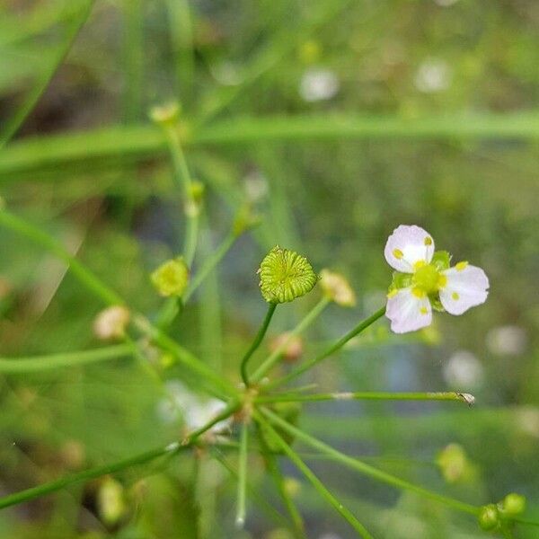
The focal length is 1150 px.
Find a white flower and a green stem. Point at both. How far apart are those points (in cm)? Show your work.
White flower: at (428, 280), depth: about 10.9 cm
Green stem: at (366, 467), depth: about 11.3 cm
Offset in the image plane: about 1.9 cm
Depth offset = 11.3 - 10.9 = 0.4 cm
Distance = sqrt(offset in the image plane^2 + depth offset^2) = sqrt(1.9^2 + 0.4^2) = 1.9 cm
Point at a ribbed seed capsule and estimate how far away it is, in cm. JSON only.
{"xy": [285, 276], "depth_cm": 9.9}
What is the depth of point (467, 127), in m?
0.165
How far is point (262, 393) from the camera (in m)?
0.120
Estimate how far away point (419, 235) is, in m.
0.109
